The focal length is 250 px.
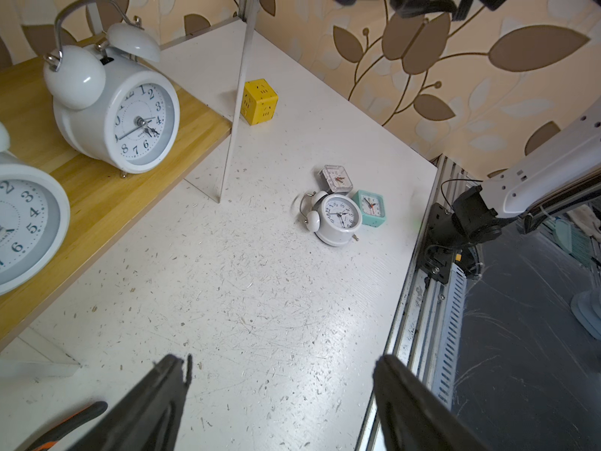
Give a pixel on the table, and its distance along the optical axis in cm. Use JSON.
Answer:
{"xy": [253, 311], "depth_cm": 36.8}

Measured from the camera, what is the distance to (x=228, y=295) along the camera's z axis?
36.5 cm

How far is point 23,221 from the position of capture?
0.487ft

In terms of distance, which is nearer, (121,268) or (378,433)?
(121,268)

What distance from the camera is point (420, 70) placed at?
67.9 cm

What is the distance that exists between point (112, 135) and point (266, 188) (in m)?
0.316

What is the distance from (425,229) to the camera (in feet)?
1.946

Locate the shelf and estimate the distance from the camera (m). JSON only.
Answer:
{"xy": [96, 188], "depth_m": 0.208}

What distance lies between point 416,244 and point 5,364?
0.606 m

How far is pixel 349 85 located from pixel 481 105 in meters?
0.345

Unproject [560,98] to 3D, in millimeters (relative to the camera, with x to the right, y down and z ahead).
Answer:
(568, -261, 600)

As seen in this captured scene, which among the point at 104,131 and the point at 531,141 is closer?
the point at 104,131

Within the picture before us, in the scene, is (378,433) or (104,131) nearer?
(104,131)

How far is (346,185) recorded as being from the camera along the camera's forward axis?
0.524 meters

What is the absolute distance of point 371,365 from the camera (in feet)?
1.317

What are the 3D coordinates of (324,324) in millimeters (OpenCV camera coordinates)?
(36, 147, 401)

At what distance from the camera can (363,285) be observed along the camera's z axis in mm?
463

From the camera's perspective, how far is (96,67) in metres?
0.153

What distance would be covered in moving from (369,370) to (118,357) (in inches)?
13.65
